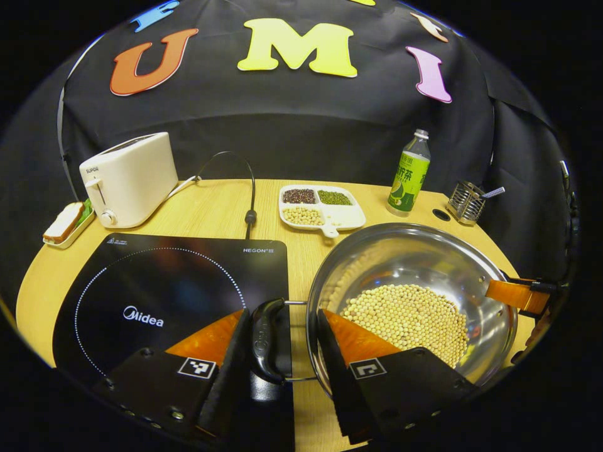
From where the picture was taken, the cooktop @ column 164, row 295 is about 157 millimeters away.
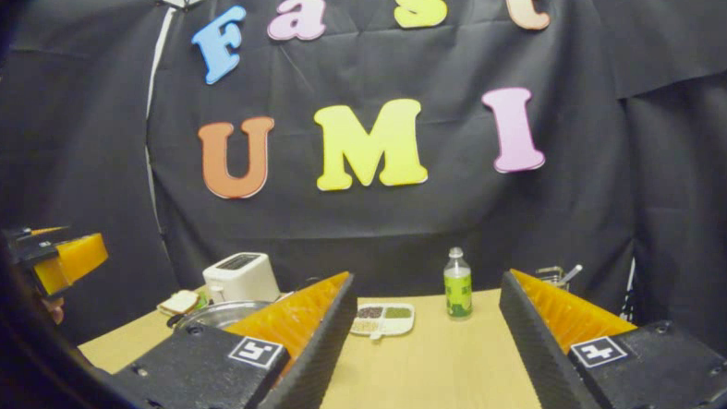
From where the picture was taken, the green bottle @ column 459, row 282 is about 639 millimeters away.
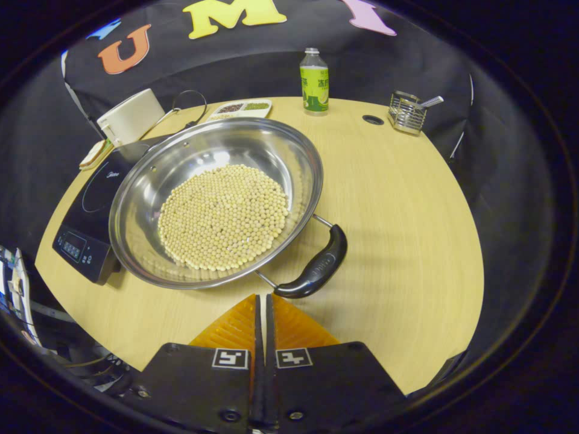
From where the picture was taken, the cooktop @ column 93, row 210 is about 230 millimeters away.
